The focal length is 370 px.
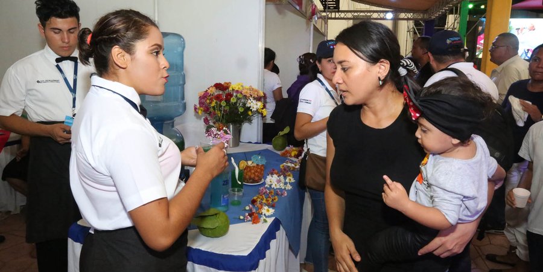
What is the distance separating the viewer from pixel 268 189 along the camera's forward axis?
2377 millimetres

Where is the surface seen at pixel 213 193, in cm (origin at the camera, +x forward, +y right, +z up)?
(196, -31, -31)

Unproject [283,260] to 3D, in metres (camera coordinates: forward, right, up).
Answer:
(2.05, 0.07, -0.70)

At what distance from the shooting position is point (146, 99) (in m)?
3.06

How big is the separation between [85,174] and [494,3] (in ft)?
25.2

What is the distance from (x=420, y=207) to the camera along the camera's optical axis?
117cm

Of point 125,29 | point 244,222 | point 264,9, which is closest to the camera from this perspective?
point 125,29

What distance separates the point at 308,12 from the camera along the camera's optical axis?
262 inches

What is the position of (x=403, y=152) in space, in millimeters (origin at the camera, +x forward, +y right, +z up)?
(1378, 497, -62)

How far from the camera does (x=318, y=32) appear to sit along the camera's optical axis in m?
9.34

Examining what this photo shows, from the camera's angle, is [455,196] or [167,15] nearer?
[455,196]

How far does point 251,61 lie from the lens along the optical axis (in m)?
3.66

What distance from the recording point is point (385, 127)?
1427mm

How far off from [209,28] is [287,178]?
1.90 metres

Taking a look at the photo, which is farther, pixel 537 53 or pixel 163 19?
pixel 163 19

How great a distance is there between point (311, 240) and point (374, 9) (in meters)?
12.7

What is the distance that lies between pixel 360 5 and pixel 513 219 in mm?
13512

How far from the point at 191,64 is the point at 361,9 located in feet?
37.2

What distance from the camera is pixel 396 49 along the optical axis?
1.41 m

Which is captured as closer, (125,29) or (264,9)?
(125,29)

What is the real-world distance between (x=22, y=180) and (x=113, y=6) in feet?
6.34

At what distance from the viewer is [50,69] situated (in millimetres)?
2156

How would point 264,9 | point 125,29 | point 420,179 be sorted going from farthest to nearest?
1. point 264,9
2. point 420,179
3. point 125,29
